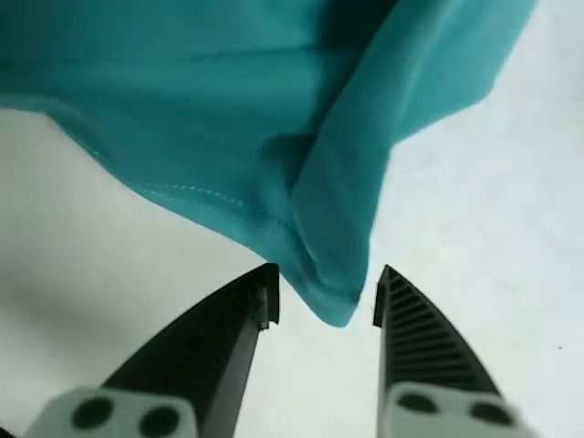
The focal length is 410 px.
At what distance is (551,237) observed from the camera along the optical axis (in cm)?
13.6

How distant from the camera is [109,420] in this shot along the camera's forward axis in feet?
0.228

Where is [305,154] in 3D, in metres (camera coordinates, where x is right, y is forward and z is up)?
(0.001, 0.126, 0.020)

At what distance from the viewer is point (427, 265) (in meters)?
0.143

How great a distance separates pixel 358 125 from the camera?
11.7 centimetres

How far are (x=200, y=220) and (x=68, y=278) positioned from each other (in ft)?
0.196

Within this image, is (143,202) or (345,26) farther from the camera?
(143,202)

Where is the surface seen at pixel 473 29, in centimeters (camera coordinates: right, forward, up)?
(4.5, 10.8, 4.9)

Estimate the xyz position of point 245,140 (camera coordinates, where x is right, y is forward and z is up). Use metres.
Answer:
(-0.017, 0.127, 0.025)

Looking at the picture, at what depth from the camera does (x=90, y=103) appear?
0.123 metres

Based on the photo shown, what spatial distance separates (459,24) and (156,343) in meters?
0.109

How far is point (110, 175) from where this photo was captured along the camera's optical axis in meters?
0.135

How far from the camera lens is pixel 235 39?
0.378 feet

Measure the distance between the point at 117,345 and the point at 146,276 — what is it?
0.038m

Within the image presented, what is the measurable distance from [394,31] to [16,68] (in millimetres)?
108

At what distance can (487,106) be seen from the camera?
0.392 feet

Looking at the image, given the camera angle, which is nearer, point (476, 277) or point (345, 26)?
point (345, 26)

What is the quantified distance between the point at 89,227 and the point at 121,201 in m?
0.017

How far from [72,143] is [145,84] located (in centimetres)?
3.3

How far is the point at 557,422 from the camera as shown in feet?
0.572

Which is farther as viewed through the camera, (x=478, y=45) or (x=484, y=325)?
(x=484, y=325)
